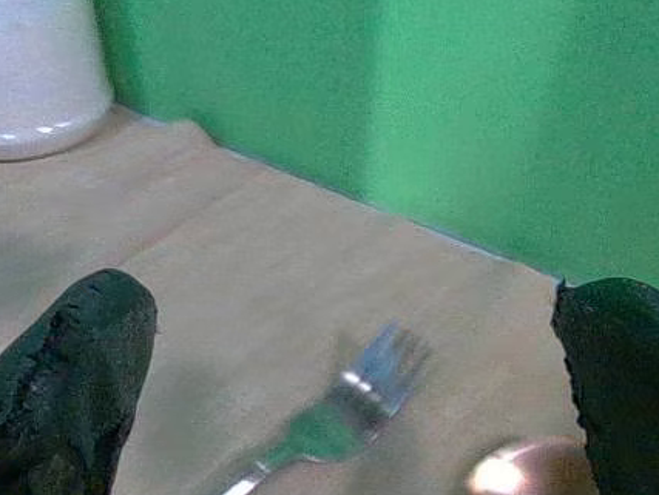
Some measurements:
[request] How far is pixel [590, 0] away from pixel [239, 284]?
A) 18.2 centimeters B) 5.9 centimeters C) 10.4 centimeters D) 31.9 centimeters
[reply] A
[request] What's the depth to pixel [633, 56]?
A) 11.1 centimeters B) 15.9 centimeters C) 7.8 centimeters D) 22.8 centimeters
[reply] D
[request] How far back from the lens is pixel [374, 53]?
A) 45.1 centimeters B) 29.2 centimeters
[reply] B
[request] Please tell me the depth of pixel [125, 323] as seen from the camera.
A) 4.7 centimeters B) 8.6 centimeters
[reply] B
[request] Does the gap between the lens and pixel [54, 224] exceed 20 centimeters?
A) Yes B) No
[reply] A
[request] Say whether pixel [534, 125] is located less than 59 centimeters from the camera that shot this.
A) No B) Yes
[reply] B
